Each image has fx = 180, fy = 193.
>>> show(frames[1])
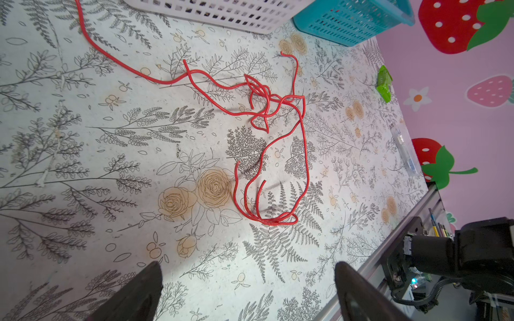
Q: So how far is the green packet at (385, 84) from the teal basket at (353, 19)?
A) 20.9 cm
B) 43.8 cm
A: A) 20.9 cm
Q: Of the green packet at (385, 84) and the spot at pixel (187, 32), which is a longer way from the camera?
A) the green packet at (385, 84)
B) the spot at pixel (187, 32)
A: A) the green packet at (385, 84)
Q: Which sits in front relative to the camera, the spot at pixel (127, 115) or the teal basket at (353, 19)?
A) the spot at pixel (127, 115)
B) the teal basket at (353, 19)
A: A) the spot at pixel (127, 115)
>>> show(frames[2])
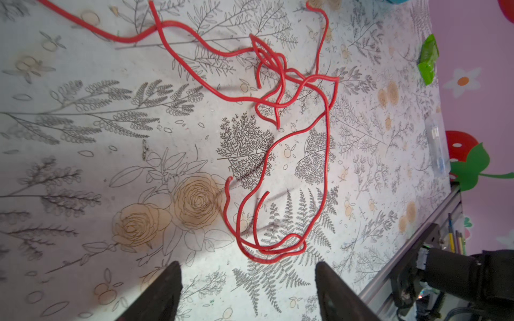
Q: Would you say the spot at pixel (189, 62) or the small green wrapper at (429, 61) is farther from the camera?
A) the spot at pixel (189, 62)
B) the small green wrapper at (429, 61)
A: B) the small green wrapper at (429, 61)
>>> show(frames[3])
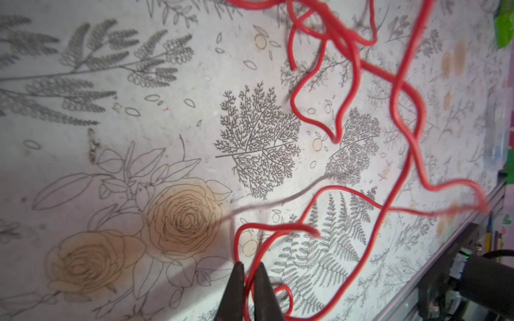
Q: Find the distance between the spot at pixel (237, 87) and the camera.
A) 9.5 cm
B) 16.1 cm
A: A) 9.5 cm
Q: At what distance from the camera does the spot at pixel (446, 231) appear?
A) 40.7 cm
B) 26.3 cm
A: B) 26.3 cm
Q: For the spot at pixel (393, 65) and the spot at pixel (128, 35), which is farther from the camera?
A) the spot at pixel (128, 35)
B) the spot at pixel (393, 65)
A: B) the spot at pixel (393, 65)
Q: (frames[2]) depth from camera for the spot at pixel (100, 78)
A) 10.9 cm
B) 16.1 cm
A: A) 10.9 cm
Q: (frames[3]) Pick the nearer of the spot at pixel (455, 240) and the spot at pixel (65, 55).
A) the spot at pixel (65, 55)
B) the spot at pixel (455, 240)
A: A) the spot at pixel (65, 55)
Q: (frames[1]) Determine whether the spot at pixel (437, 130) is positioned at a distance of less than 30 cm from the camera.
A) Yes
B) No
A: B) No
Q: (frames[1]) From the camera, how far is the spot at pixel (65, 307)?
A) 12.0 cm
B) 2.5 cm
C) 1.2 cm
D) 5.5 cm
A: A) 12.0 cm
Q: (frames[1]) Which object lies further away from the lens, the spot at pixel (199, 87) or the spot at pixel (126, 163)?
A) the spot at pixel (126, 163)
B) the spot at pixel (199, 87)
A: B) the spot at pixel (199, 87)
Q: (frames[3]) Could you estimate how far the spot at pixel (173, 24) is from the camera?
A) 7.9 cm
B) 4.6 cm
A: A) 7.9 cm
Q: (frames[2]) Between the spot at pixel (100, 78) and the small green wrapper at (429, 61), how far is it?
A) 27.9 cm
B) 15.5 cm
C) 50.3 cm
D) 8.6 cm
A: C) 50.3 cm
